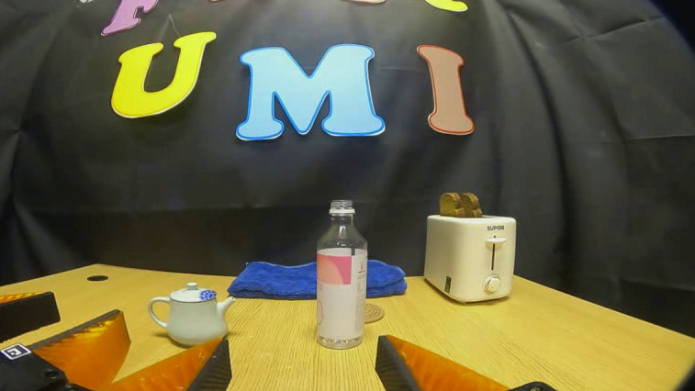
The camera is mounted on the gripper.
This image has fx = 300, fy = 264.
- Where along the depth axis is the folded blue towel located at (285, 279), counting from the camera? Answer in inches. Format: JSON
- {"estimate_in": 21.4}
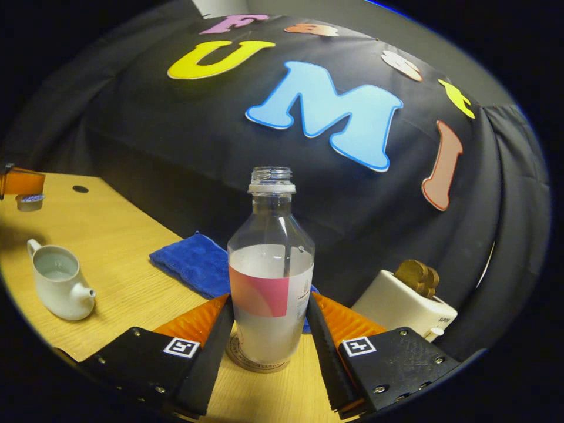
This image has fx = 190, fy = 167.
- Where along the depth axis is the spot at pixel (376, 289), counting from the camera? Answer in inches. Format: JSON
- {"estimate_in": 12.2}
